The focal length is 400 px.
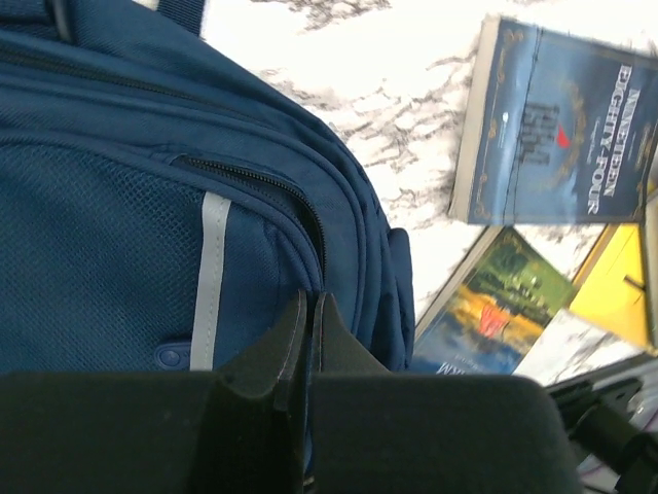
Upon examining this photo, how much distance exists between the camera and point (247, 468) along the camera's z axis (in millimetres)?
52

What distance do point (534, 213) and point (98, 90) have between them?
0.315 metres

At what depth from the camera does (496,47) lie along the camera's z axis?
276mm

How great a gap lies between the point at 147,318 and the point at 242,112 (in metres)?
0.097

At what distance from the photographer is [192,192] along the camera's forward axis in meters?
0.155

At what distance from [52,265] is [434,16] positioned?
26.8 centimetres

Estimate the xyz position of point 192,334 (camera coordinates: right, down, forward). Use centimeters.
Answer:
(-6.1, 3.6, 17.4)

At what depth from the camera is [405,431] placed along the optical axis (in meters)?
0.031

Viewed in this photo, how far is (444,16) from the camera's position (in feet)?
0.894

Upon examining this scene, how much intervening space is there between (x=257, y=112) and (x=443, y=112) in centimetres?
17.1

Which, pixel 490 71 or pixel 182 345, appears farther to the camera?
pixel 490 71

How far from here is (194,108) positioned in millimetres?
168

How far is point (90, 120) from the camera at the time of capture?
0.514ft

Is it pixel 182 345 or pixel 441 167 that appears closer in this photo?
pixel 182 345

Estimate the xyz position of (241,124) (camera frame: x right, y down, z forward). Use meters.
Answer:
(-0.039, -0.054, 0.171)

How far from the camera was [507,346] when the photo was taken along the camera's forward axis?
402 millimetres

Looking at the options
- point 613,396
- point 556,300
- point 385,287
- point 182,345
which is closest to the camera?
point 182,345

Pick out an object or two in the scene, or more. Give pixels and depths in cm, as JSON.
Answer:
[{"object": "bag", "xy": [123, 226], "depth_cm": 15.6}]
